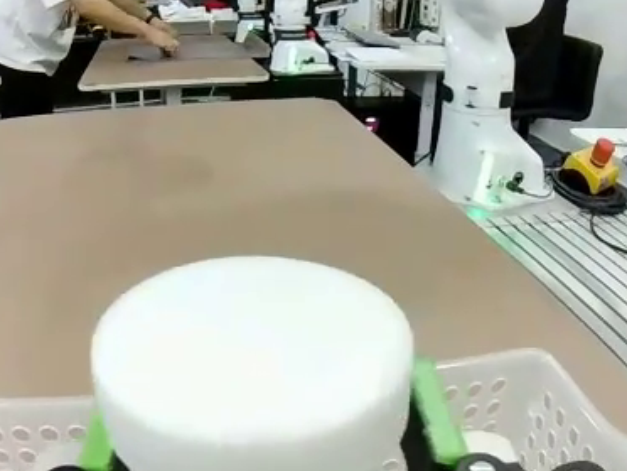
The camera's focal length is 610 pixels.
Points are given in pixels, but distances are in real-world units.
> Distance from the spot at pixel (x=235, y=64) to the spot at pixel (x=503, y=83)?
About 133.2 cm.
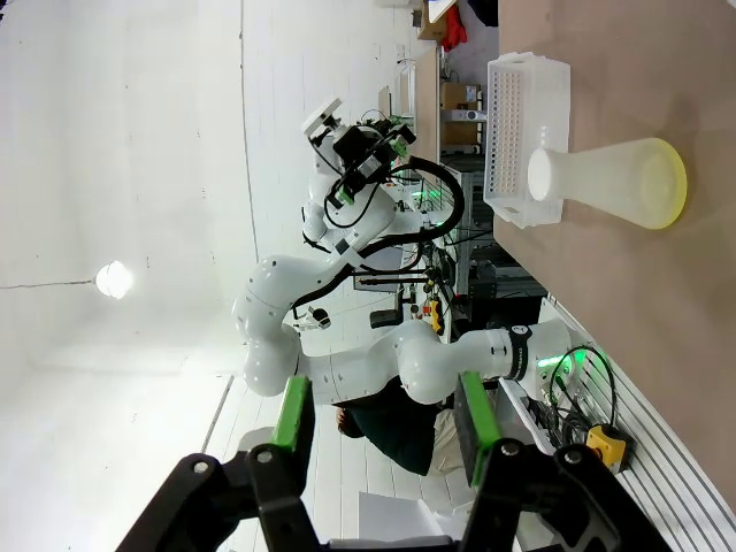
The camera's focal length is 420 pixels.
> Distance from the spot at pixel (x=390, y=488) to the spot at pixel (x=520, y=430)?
About 154.1 cm.
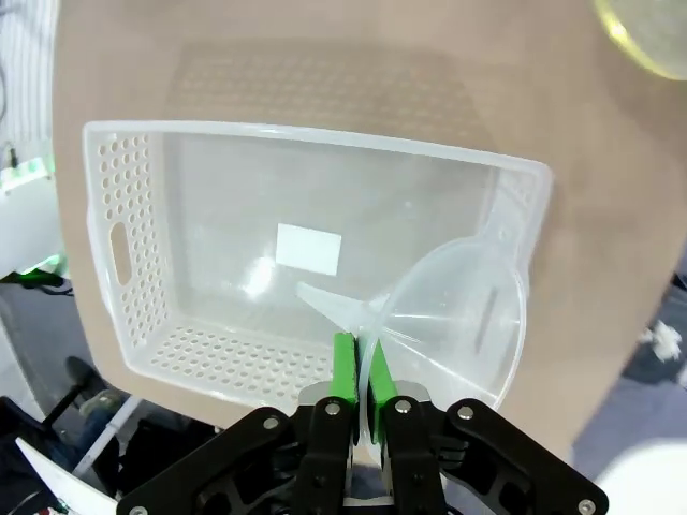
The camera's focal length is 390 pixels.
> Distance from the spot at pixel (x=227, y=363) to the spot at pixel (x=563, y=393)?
About 32.6 cm.
